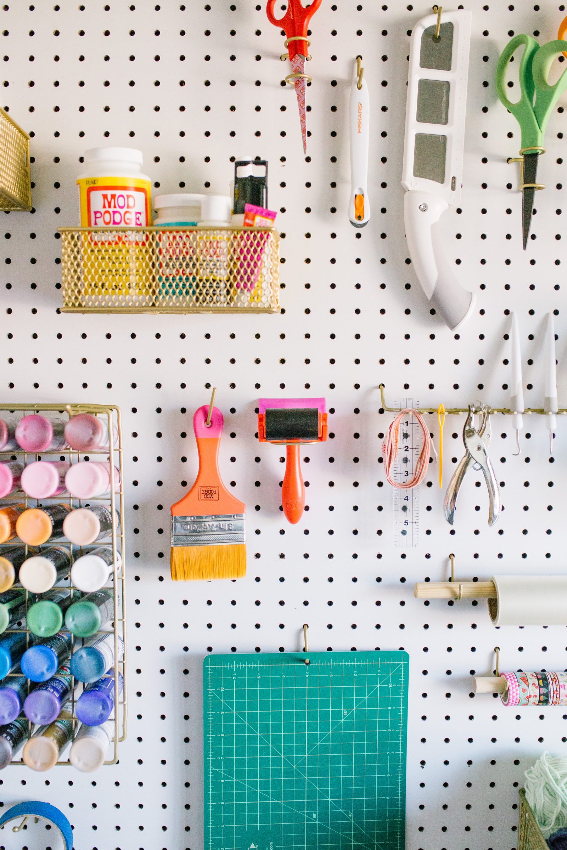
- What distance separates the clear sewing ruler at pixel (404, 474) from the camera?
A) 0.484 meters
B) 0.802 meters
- B)
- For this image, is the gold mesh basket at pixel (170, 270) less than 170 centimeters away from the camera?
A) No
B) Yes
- B)
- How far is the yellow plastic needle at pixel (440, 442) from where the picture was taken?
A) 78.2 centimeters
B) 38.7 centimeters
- A)
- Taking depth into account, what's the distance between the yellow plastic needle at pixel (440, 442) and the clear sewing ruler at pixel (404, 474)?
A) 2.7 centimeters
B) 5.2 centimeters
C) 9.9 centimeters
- B)
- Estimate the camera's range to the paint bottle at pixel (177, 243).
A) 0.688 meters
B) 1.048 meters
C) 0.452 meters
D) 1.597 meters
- A)
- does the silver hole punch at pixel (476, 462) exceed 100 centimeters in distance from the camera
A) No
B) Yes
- A)
